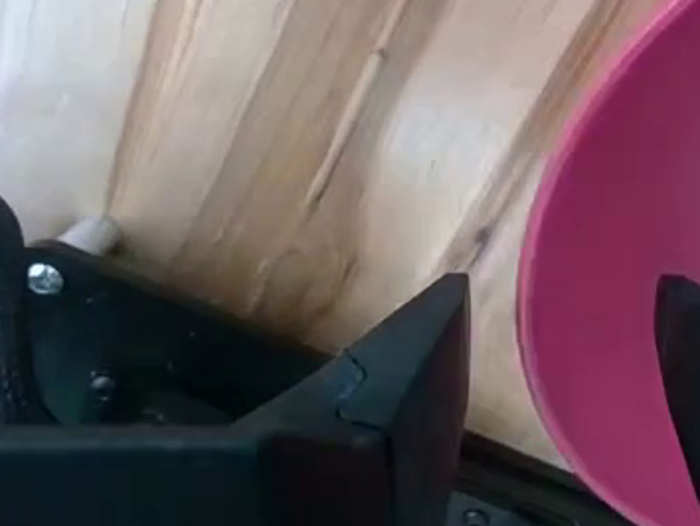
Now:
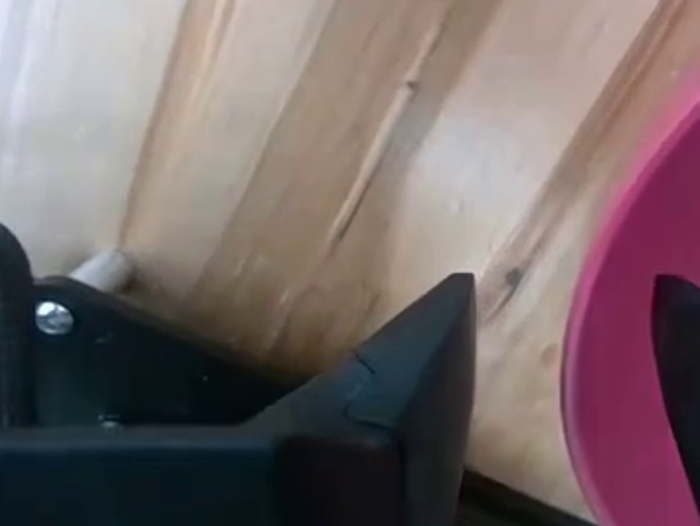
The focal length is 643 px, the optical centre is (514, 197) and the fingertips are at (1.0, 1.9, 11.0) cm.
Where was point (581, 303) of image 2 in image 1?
[527, 261]
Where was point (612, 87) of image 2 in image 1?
[569, 56]
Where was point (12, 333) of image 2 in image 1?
[8, 301]
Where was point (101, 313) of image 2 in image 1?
[91, 275]
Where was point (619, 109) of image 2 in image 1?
[576, 76]
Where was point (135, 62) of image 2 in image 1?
[113, 34]
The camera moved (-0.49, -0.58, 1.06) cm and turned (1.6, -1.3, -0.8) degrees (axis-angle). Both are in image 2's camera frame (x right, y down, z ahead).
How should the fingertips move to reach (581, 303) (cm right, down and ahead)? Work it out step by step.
Same point in image 1: (527, 261)
Lens distortion: small
Without the rotation = (527, 261) rotated by (-1.6, 1.3, 0.8) degrees = (541, 280)
Parallax in x = 541 - 581 = -40 px
Pixels from centre = 541 - 514 = 27 px
Depth = (focal length * move right - pixels from centre * move ahead) / parallax = (643 * (-0.49) - 27 * 1.06) / (-40) = (-315.07 - 28.62) / (-40) = -343.69 / (-40) = 8.6 cm
Right of the camera = (x - centre x) * depth / focal length = (581 - 514) * 8.6 / 643 = 0.9 cm
Down from the camera = (y - centre y) * depth / focal length = (303 - 197) * 8.6 / 643 = 1.4 cm
From the fingertips = (right, down, depth) - fingertips = (0.9, 1.4, 8.6) - (1.0, 1.9, 11.0) = (-0.1, -0.5, -2.4) cm
Would the fingertips close on that exact spot? maybe
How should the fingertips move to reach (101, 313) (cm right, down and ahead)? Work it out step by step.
Same point in image 1: (91, 275)
Lens distortion: small
Without the rotation = (91, 275) rotated by (-1.6, 1.3, 0.8) degrees = (109, 286)
Parallax in y = 286 - 313 = -27 px
Pixels from centre = 286 - 197 = 89 px
Depth = (focal length * move down - pixels from centre * move ahead) / parallax = (643 * (-0.58) - 89 * 1.06) / (-27) = (-372.94 - 94.34) / (-27) = -467.28 / (-27) = 17.3 cm
Right of the camera = (x - centre x) * depth / focal length = (101 - 514) * 17.3 / 643 = -11.1 cm
Down from the camera = (y - centre y) * depth / focal length = (313 - 197) * 17.3 / 643 = 3.1 cm
From the fingertips = (right, down, depth) - fingertips = (-11.1, 3.1, 17.3) - (1.0, 1.9, 11.0) = (-12.1, 1.2, 6.3) cm
Would the fingertips close on that exact spot? no
